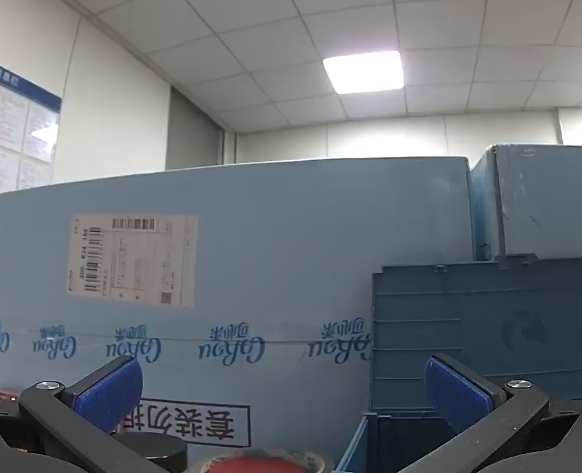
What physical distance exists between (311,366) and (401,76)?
3.373 m

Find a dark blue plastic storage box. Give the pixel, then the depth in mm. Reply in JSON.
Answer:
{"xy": [511, 323], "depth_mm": 251}

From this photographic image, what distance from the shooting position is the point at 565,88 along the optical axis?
312.9 centimetres

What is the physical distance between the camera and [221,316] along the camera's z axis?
0.328 m

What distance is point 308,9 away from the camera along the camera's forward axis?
2.456m

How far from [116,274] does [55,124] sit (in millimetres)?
2267

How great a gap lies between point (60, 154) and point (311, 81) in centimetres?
206.2

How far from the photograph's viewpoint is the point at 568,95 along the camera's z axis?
324.1cm

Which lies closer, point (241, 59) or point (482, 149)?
point (241, 59)

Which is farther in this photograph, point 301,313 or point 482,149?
point 482,149

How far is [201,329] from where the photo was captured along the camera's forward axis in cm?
32.9

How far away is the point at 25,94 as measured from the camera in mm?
1926

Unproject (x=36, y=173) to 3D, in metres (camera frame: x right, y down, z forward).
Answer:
(-1.360, -0.351, 2.029)

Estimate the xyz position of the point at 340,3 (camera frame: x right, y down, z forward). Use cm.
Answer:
(30.3, -142.4, 238.0)

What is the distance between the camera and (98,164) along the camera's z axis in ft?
8.282

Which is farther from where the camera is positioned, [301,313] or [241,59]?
[241,59]

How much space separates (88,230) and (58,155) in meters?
2.212

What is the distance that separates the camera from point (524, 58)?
9.149 feet
